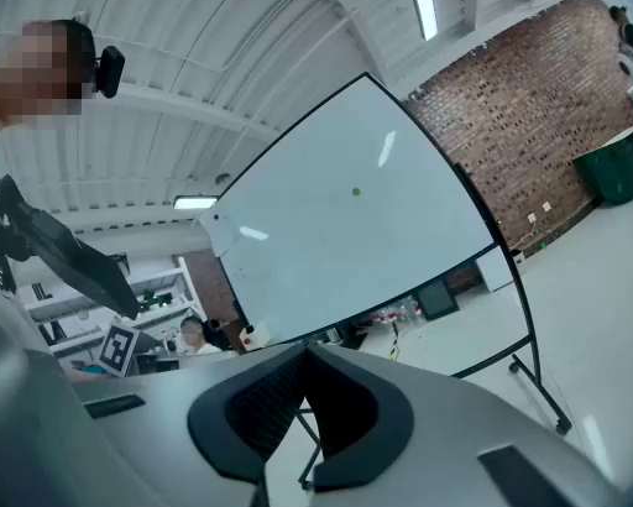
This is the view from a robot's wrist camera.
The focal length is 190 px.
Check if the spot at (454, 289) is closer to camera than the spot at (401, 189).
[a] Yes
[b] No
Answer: b
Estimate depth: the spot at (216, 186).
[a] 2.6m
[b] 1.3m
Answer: a
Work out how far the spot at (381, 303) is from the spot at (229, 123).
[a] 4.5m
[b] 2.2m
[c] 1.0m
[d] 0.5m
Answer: b
